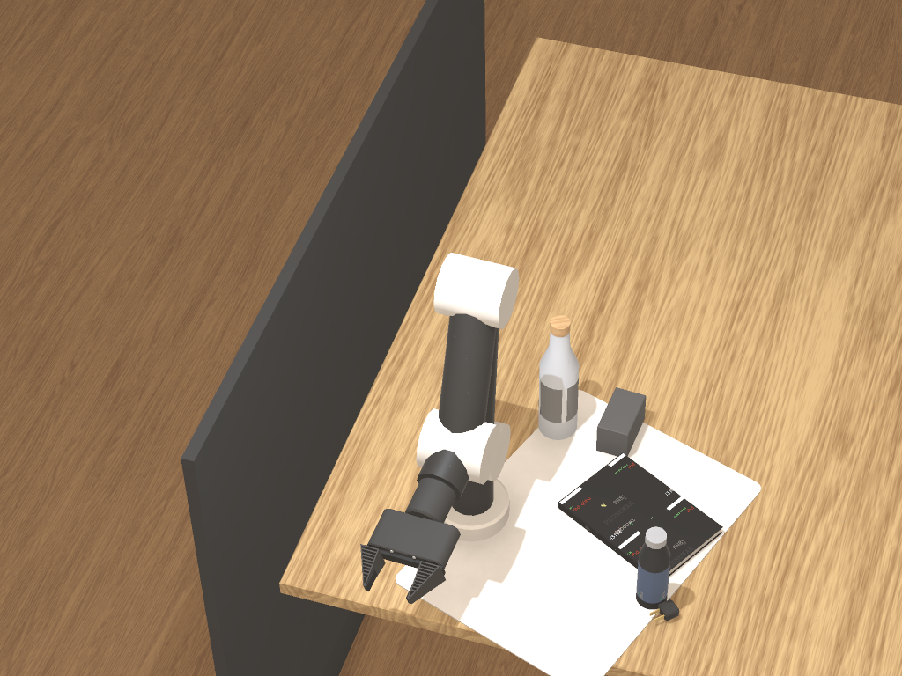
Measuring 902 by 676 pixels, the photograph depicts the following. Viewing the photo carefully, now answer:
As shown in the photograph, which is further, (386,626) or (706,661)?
(386,626)

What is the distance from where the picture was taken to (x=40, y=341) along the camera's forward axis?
476.8cm

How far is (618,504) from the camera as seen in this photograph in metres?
3.327

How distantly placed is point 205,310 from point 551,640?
1.851m

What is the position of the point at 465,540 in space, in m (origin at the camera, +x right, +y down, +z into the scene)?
(0.022, 0.302, 3.297)

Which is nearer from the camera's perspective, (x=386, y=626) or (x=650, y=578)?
(x=650, y=578)

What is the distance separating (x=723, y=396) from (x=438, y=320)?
48.3 centimetres

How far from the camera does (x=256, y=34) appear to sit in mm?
5488

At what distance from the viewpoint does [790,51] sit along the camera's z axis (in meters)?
5.404

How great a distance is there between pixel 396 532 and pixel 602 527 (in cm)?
40.9

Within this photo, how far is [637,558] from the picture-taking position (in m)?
3.256

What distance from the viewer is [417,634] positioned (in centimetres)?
421.2

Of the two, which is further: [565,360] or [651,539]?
[565,360]

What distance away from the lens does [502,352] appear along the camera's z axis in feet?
11.720

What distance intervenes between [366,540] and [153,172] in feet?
6.681

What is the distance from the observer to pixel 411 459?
11.212 feet

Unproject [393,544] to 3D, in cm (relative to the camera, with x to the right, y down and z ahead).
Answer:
(-7.8, 28.0, 300.8)
